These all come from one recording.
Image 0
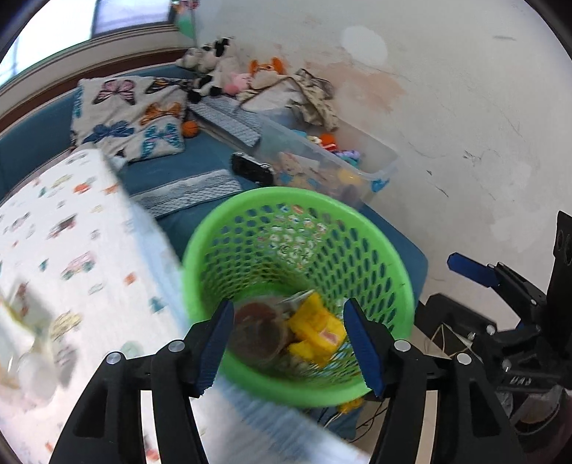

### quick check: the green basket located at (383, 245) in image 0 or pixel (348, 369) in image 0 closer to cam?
Pixel (348, 369) in image 0.

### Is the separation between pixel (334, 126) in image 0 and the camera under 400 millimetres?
No.

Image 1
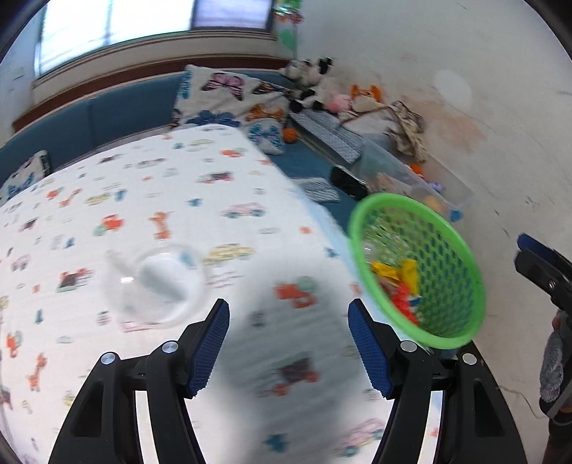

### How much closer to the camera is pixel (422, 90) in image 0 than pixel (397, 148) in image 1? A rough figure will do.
325 millimetres.

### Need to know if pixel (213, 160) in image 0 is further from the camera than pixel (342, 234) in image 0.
Yes.

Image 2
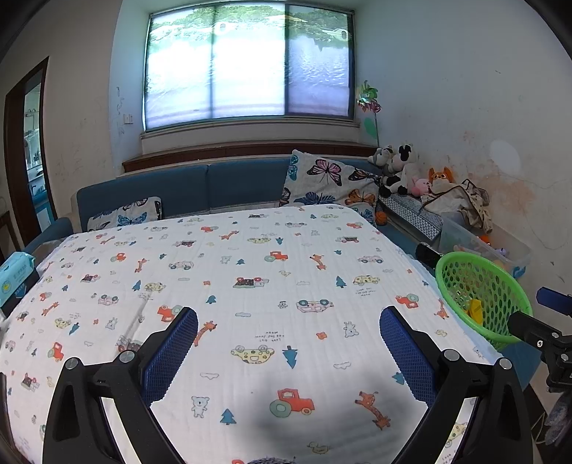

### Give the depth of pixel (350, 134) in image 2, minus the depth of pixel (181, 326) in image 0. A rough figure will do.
1858 millimetres.

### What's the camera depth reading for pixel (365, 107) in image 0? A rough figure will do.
709 millimetres.

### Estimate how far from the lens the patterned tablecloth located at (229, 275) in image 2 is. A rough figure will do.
385 millimetres.

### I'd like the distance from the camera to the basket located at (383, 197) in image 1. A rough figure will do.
347 millimetres.

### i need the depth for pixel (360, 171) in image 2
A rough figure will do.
1351 millimetres.

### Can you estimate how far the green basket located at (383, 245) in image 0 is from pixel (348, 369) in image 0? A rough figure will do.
174 millimetres.

